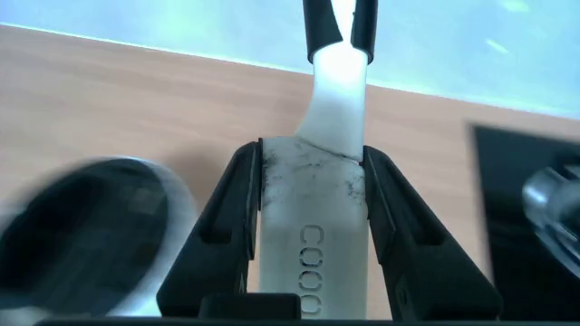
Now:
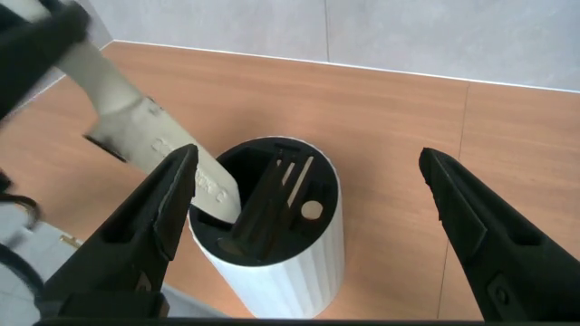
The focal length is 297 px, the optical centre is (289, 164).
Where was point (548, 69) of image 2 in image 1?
[446, 85]
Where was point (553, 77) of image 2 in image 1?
[450, 92]
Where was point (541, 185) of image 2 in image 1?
[437, 198]
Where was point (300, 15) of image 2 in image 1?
[208, 15]
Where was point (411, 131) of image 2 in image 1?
hidden
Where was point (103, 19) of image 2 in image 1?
out of view
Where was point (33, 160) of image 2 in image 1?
out of view
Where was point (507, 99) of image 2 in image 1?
[413, 111]
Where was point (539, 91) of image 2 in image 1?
[439, 104]
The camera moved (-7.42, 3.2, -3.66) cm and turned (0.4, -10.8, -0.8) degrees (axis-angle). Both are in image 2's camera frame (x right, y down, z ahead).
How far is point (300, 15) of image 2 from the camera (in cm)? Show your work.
In image 1: (208, 15)
Lens distortion: small
Without the rotation = (208, 15) rotated by (-0.4, 10.8, 0.8) degrees = (268, 22)
Parallax in x = 268 - 300 = -32 px
Pixels from centre = 268 - 289 = -21 px
Depth = (focal length * move right - pixels from centre * move ahead) / parallax = (297 * (-7.42) - (-21) * (-3.66)) / (-32) = (-2203.74 - 76.86) / (-32) = -2280.6 / (-32) = 71.3 cm
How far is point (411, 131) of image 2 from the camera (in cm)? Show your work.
In image 1: hidden, so can't triangulate
Estimated depth ~ 61.3 cm
